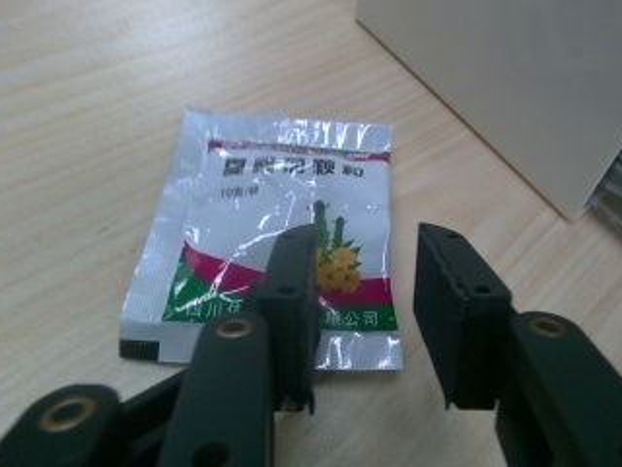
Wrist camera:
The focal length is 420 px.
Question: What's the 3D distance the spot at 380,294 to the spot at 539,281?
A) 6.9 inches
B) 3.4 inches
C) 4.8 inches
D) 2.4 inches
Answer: D) 2.4 inches

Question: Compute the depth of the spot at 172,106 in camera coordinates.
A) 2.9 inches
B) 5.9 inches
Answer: B) 5.9 inches

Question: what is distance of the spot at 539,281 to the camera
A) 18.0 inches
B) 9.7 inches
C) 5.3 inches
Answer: C) 5.3 inches

